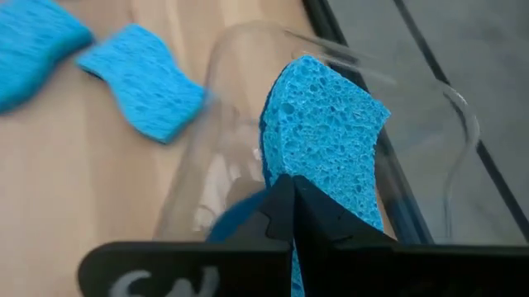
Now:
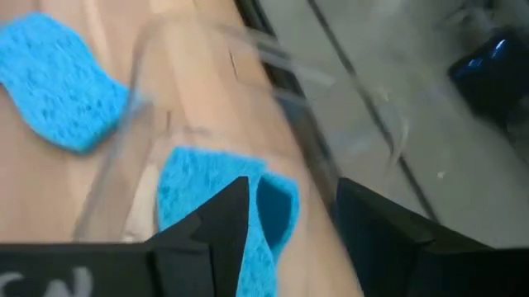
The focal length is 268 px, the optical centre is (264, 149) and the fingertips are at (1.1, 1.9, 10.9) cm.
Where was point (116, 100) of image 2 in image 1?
[191, 97]
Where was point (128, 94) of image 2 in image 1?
[203, 93]
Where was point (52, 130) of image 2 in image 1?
[142, 123]
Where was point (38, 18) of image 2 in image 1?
[133, 29]
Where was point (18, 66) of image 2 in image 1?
[119, 70]
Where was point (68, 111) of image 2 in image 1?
[154, 107]
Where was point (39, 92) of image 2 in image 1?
[133, 92]
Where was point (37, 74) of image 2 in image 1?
[132, 76]
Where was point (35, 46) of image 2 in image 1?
[131, 53]
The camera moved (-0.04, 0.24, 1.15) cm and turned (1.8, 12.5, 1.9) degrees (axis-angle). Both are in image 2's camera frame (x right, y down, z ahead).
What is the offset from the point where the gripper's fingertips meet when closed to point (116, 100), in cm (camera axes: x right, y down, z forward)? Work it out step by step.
In image 1: (191, 97)
Lens distortion: small
Corrected for the turn = (191, 97) rotated by (-1.8, -12.5, -1.9) degrees = (122, 105)
Shift in x = 122 - 116 = 6 px, too small to triangulate
Estimated depth ≈ 20.2 cm
Right of the camera = (x - centre x) × depth / focal length = (116 - 264) × 20.2 / 268 = -11.2 cm
Down from the camera = (y - centre y) × depth / focal length = (100 - 149) × 20.2 / 268 = -3.7 cm
From the fingertips = (right, down, depth) - fingertips = (-11.2, -3.7, 20.2) - (1.1, 1.9, 10.9) = (-12.3, -5.6, 9.3) cm
Is that point where the fingertips would close? no
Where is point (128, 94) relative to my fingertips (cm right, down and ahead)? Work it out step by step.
In image 1: (203, 93)
Lens distortion: small
Corrected for the turn = (203, 93) rotated by (-1.8, -12.5, -1.9) degrees = (136, 101)
Shift in x = 136 - 128 = 8 px, too small to triangulate
Estimated depth ≈ 20.9 cm
Right of the camera = (x - centre x) × depth / focal length = (128 - 264) × 20.9 / 268 = -10.6 cm
Down from the camera = (y - centre y) × depth / focal length = (94 - 149) × 20.9 / 268 = -4.3 cm
From the fingertips = (right, down, depth) - fingertips = (-10.6, -4.3, 20.9) - (1.1, 1.9, 10.9) = (-11.7, -6.2, 10.0) cm
Is that point where the fingertips would close? no
